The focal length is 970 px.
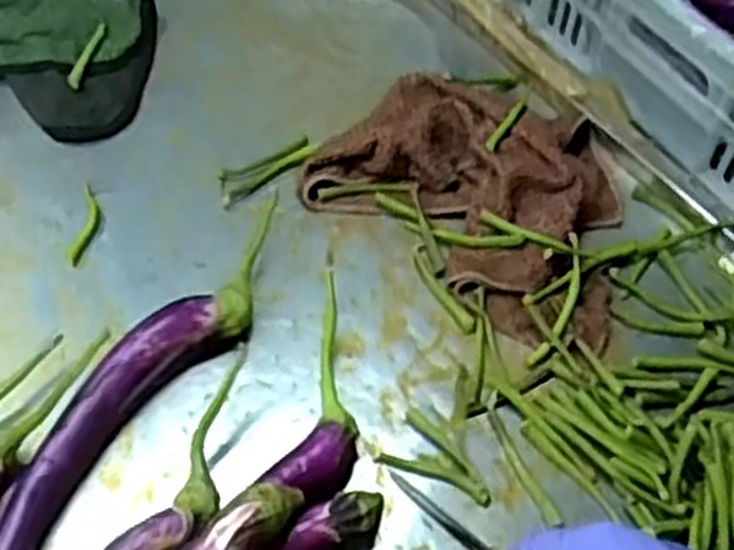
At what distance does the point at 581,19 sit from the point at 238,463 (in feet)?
1.937

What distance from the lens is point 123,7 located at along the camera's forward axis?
0.878 metres

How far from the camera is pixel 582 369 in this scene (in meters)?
0.668

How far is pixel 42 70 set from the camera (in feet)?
2.704

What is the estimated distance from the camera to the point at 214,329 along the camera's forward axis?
647 millimetres

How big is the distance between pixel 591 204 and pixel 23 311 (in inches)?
17.62

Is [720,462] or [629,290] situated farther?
[629,290]

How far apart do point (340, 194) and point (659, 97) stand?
0.336m

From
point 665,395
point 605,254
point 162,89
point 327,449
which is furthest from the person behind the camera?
point 162,89

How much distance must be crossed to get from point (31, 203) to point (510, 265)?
1.208 ft

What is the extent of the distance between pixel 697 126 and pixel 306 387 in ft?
1.460

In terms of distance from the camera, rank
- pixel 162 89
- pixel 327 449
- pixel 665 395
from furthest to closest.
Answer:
pixel 162 89 → pixel 665 395 → pixel 327 449

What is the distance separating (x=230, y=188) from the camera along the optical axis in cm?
76.3

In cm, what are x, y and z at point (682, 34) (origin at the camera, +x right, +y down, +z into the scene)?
(26.7, -20.4, 81.9)

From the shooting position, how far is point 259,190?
760 millimetres

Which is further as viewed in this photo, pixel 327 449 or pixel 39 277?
pixel 39 277

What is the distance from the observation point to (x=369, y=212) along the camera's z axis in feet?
2.454

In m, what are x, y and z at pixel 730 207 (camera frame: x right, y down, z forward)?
(0.328, -0.061, 0.875)

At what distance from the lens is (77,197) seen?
0.746 meters

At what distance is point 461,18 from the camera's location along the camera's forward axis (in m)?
0.914

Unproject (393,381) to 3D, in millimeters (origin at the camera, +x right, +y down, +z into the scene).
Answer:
(18, 73, 664)

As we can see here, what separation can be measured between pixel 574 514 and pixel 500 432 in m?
0.071

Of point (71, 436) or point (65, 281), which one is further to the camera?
point (65, 281)
